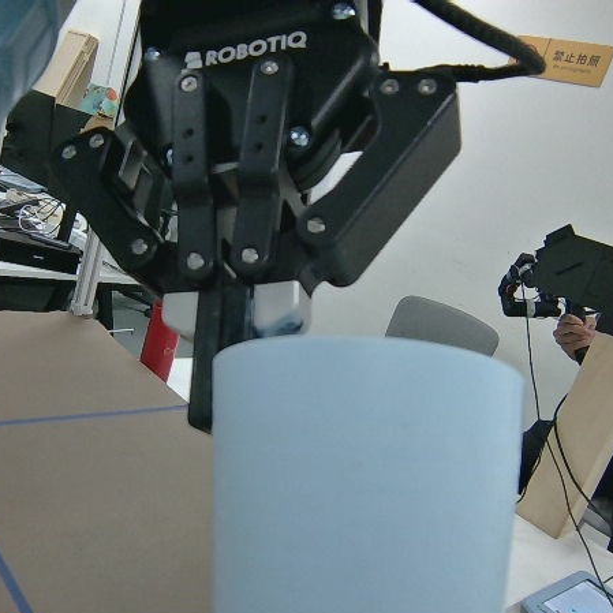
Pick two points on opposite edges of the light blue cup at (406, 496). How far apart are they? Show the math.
Actual span ~ 6.6 cm
Endpoints: (214, 495), (514, 497)
Apparent span = sqrt((514 - 214)**2 + (497 - 495)**2) = 300 px
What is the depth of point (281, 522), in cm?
12.4
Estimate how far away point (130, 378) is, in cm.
108.3
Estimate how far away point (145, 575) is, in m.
0.645
